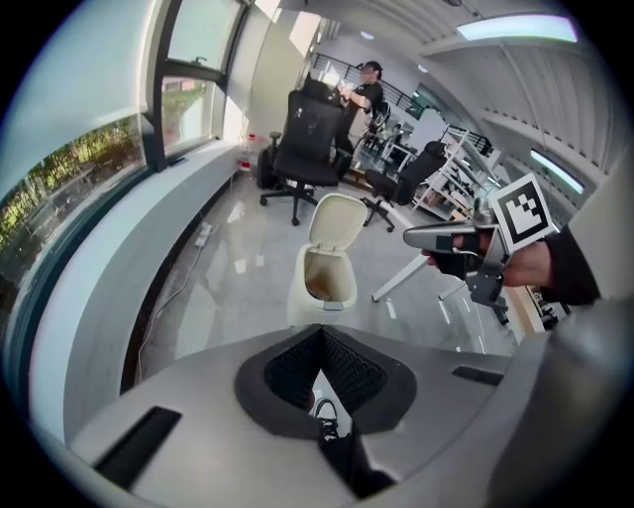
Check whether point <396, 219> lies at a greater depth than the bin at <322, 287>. yes
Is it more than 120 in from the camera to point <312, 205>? no
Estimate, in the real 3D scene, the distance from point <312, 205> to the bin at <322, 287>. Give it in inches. 39.8 in
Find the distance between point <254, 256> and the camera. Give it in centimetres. 92.7 cm
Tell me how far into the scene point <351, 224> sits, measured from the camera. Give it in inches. 21.9 in
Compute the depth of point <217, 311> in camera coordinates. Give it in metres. 0.649 m
